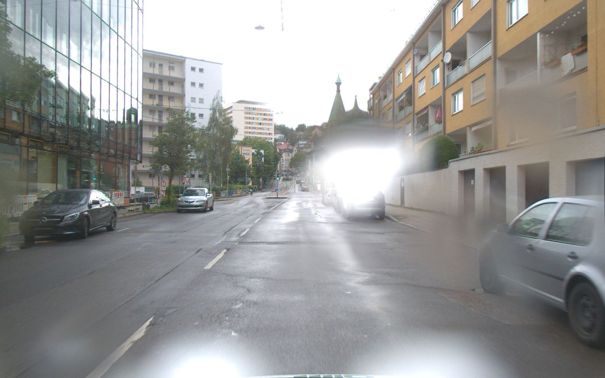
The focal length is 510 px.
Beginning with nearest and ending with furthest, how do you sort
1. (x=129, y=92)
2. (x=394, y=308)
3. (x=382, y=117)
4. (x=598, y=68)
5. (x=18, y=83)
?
(x=394, y=308) → (x=18, y=83) → (x=598, y=68) → (x=129, y=92) → (x=382, y=117)

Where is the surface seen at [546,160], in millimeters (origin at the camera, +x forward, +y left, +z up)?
(15448, -7260, 739)

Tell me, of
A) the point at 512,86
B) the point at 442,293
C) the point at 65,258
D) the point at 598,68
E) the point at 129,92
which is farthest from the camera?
the point at 129,92

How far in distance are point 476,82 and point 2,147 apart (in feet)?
82.4

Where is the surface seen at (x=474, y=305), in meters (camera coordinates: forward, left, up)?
(7.03, -2.30, -1.57)

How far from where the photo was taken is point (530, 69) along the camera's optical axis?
26.4 metres

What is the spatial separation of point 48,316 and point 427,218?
64.3 feet

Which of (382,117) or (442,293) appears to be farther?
(382,117)

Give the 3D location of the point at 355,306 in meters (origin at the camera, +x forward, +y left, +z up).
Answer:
(6.97, -0.66, -1.58)

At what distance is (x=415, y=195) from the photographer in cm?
3192

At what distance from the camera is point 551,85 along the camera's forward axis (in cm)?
2181

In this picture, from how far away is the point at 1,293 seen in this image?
25.6 ft

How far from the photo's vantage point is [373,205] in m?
24.7

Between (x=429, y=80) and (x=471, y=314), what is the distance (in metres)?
36.3

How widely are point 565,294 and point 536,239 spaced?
1.25 metres

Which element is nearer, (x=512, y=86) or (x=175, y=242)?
(x=175, y=242)

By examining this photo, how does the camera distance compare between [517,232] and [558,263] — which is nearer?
[558,263]

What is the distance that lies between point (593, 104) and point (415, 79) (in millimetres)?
28021

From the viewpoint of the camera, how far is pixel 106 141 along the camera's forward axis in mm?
30485

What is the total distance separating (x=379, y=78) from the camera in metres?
65.9

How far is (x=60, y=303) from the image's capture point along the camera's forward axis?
7069mm

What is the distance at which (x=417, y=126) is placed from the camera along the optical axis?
45.4m

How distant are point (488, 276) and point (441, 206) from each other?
18887 mm
